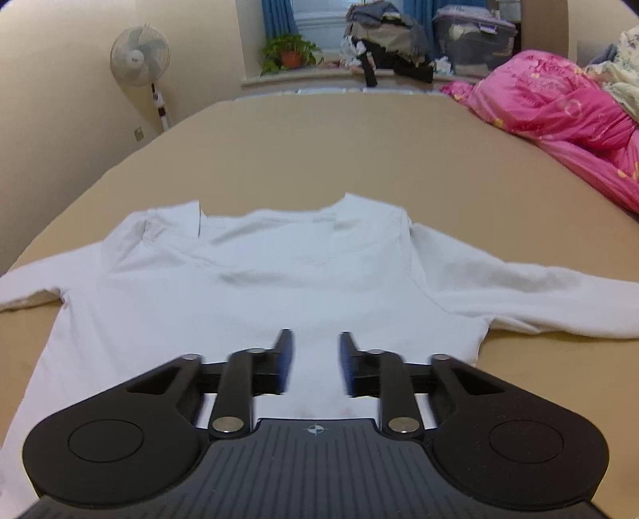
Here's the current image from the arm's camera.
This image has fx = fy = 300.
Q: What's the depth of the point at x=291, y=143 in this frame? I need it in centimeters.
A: Its depth is about 69.1 centimeters.
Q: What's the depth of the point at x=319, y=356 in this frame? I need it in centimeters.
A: Its depth is about 25.1 centimeters.
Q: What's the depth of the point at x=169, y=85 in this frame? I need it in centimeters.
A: Its depth is about 166.8 centimeters.
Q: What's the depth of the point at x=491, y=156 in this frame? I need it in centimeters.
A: Its depth is about 59.8 centimeters.
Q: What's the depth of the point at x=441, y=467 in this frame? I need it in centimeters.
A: Its depth is about 4.4 centimeters.
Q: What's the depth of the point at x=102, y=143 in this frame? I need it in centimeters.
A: Its depth is about 143.8 centimeters.
